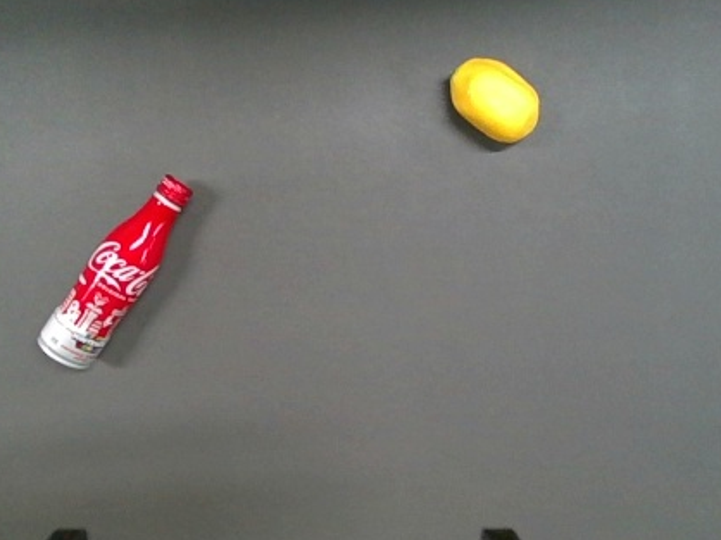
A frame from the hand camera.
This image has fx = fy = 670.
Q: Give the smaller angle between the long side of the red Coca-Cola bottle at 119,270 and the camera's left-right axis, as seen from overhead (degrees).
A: Around 52°
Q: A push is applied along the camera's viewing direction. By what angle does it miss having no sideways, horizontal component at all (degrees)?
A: Around 6°
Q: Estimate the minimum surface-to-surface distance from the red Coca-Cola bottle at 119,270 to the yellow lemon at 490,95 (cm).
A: Around 23 cm
